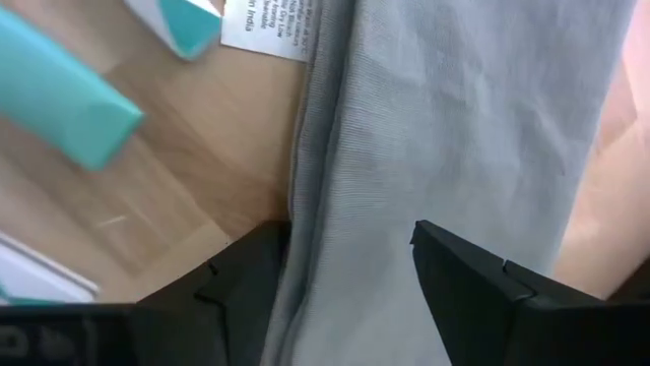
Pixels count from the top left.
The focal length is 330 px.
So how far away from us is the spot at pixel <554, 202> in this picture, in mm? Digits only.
136

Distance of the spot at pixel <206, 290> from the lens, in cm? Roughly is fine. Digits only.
6

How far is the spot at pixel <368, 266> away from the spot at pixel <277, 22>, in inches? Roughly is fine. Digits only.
3

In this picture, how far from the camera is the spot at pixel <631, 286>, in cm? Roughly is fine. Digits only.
18

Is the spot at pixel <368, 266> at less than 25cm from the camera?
Yes.

